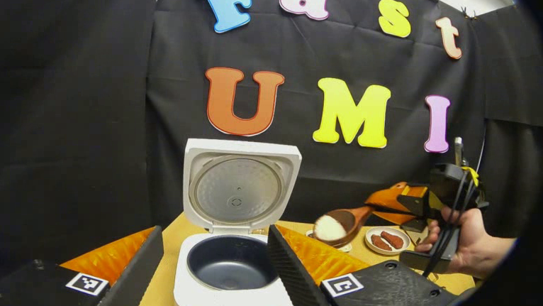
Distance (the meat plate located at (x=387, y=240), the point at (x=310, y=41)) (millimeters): 913
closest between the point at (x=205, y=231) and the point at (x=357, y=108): point at (x=205, y=231)
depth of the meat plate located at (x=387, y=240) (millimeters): 704
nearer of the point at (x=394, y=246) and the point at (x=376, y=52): point at (x=394, y=246)
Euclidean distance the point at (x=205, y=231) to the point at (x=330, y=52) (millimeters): 887
